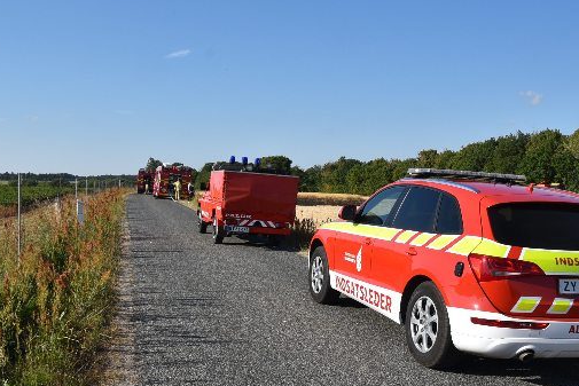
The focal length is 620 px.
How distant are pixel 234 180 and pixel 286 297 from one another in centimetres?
692

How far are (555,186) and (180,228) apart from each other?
1542 centimetres

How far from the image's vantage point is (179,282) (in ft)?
32.8

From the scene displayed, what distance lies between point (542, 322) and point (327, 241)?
3.74 meters

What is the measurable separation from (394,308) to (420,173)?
5.60 feet

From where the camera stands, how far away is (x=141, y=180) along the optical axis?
6125 centimetres

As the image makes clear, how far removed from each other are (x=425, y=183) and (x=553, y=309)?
1.97 metres

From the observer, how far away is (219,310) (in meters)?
7.84

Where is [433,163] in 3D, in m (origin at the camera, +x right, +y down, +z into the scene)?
(18.12, -3.71, 79.03)

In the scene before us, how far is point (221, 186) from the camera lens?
51.2ft

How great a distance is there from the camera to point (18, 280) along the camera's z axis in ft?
24.0

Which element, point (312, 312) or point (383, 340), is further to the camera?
point (312, 312)

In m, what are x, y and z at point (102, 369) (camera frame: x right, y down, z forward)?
(-1.63, 1.54, 5.31)

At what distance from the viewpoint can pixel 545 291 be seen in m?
5.00

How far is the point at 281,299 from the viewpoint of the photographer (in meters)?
8.75

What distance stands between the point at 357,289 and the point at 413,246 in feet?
4.76

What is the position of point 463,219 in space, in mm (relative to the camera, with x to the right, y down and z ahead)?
(1537, 236, 5553)

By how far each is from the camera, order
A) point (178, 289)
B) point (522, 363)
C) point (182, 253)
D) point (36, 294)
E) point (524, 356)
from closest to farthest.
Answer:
point (524, 356) < point (522, 363) < point (36, 294) < point (178, 289) < point (182, 253)

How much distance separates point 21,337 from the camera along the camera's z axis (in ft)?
20.0

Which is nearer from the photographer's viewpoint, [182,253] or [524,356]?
[524,356]

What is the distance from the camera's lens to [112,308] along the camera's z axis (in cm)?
778

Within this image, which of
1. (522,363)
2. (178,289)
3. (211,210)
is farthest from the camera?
(211,210)

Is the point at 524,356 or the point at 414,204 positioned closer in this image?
the point at 524,356
